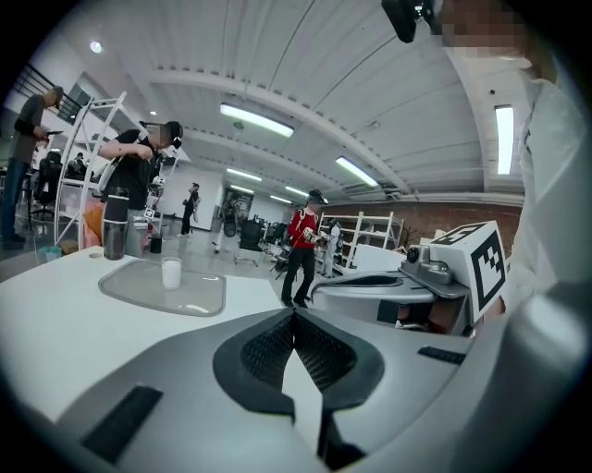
What's the 3D distance the cup near (172,274) to the point at (186,143)? Measure in m.
5.03 m.
How far does the camera sit from the cup near (172,274)? Measure in m.
0.31 m.
Estimate how far from the lens the point at (265,126) is. Measure in m.
1.90 m.
the depth at the point at (240,273)? Measure in m.
2.53 m.
